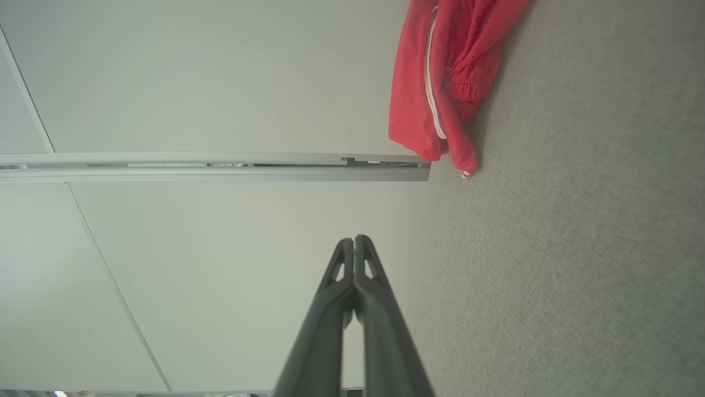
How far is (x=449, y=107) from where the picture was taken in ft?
0.81

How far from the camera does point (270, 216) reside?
77.0 cm

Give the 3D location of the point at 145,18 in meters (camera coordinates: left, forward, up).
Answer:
(0.458, 0.574, 0.446)

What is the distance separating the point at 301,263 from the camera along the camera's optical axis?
0.82 m

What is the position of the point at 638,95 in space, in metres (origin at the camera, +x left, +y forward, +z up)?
(-0.139, 0.125, 0.061)

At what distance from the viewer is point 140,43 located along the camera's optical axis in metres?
0.59

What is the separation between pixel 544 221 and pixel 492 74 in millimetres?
135

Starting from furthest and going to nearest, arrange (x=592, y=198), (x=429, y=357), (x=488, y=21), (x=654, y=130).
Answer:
(x=429, y=357) → (x=488, y=21) → (x=592, y=198) → (x=654, y=130)

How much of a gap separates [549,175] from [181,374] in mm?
1252

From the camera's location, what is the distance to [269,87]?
0.65 metres

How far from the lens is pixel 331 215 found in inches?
30.38

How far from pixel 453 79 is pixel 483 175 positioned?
3.59 inches

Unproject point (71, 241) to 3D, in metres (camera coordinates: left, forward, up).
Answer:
(0.820, 0.763, -0.062)

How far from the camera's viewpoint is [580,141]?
0.16 meters

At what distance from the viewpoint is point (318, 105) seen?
66.4cm

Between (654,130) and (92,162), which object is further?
(92,162)

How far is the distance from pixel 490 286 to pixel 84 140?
3.112 ft

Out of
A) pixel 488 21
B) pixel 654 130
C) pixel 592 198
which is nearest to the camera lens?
pixel 654 130

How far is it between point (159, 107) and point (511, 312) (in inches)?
32.14

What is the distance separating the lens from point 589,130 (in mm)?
152

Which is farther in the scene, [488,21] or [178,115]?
[178,115]

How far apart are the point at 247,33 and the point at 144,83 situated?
276 mm

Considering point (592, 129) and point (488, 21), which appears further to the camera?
point (488, 21)
